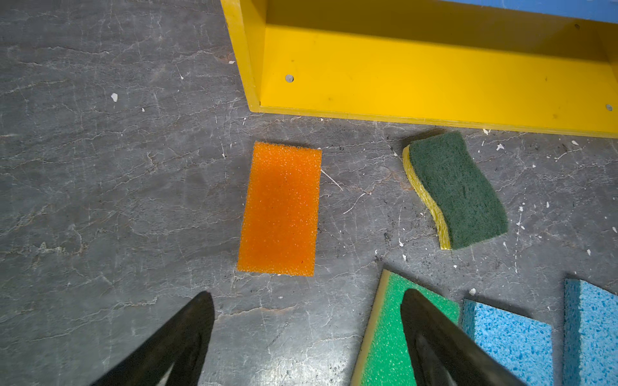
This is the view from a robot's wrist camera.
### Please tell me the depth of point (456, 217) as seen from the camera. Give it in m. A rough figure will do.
about 0.21 metres

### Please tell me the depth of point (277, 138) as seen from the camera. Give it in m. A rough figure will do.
about 0.24 metres

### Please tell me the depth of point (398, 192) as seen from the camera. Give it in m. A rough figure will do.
about 0.24 metres

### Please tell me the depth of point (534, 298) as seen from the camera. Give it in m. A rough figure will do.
about 0.22 metres

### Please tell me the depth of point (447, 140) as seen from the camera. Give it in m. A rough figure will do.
about 0.24 metres

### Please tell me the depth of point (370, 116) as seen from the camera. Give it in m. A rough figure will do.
about 0.25 metres

